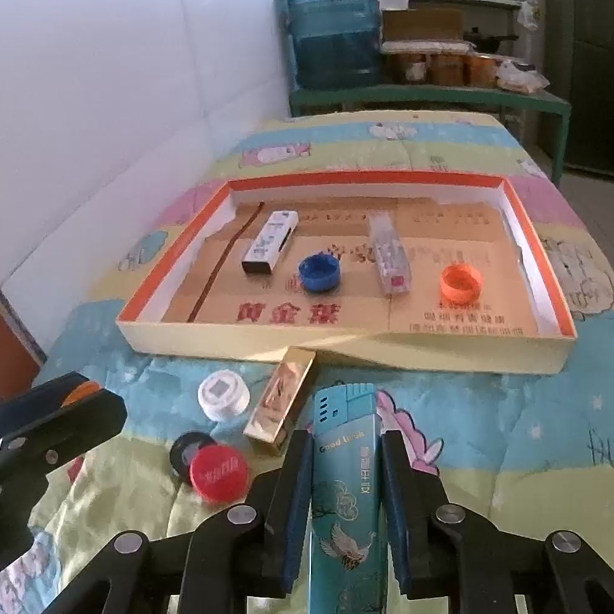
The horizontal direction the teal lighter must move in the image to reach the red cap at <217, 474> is left.
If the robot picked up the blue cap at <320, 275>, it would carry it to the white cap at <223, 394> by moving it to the left in the frame.
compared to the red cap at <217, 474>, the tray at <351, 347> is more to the right in this shot.
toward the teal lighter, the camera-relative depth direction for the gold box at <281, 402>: closer
